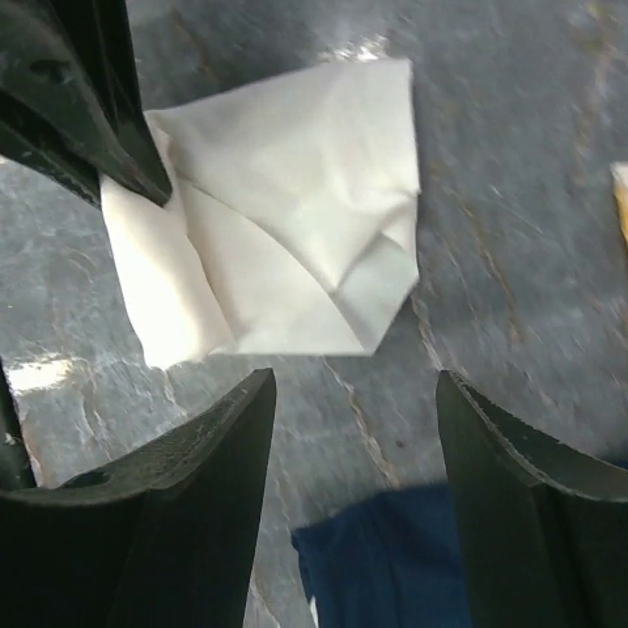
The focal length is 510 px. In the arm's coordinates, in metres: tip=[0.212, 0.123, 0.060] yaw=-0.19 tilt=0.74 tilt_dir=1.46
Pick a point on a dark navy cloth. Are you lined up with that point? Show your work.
Dark navy cloth: pixel (381, 563)
Going straight down, the gripper lands at: (365, 352)
Offset right in the image: about 0.007 m
Offset up in the image: about -0.076 m
Image right, in the arm's axes = (cos(yaw), sin(yaw)) = (cos(-0.19), sin(-0.19)) = (0.982, -0.189)
Image up, in the arm's axes = (-sin(yaw), cos(yaw)) = (0.189, 0.982)
Move = offset right * image right + offset up * image up = 0.007 * (0.982, -0.189) + (-0.076) * (0.189, 0.982) = (-0.007, -0.076) m
New position = tip + move = (0.212, 0.123) + (-0.007, -0.076) = (0.205, 0.047) m
Distance to move = sqrt((-0.007)^2 + (-0.076)^2) = 0.076 m
Lined up (within 0.02 m)? 0.076 >= 0.02, so no
